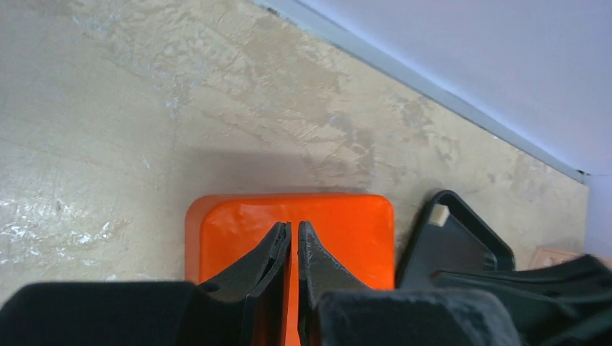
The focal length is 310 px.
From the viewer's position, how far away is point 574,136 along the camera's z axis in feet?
1.730

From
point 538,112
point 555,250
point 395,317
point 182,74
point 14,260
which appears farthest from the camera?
point 555,250

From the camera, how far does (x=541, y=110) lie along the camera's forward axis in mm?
457

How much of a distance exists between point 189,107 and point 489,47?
0.324 meters

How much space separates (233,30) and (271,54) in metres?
0.041

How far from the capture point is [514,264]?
49.4cm

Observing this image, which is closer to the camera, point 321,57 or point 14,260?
point 14,260

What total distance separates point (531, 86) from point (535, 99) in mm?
47

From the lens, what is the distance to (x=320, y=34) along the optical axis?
1.097 feet

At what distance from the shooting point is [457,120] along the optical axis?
0.459 m

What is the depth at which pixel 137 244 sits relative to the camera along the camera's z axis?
0.808 feet

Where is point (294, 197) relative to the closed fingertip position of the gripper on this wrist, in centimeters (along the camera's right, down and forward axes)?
(-0.5, -0.8, 9.9)

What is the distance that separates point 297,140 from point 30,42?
218 millimetres

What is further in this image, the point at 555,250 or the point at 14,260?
the point at 555,250

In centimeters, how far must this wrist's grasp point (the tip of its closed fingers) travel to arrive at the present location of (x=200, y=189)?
15.2

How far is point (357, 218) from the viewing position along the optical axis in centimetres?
27.8

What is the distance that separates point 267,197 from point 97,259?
0.450 ft

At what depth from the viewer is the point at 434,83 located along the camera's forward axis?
17.23 inches

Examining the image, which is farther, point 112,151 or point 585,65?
point 585,65

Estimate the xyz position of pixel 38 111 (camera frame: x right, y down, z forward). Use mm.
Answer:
(-191, -45, 215)

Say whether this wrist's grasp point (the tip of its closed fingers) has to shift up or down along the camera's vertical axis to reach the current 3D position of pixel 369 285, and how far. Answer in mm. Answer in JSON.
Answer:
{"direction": "down", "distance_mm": 77}

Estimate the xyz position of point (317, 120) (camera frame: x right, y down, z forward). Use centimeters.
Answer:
(0.8, -6.0, 33.3)

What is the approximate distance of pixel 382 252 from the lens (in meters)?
0.295

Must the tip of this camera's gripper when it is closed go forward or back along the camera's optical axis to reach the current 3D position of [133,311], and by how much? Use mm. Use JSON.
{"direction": "back", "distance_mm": 117}

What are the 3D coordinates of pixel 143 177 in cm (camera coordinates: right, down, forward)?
(-13.5, 0.1, 24.9)

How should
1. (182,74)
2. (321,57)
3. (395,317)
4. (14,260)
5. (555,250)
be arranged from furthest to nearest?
(555,250)
(321,57)
(182,74)
(14,260)
(395,317)

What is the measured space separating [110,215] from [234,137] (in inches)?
4.65
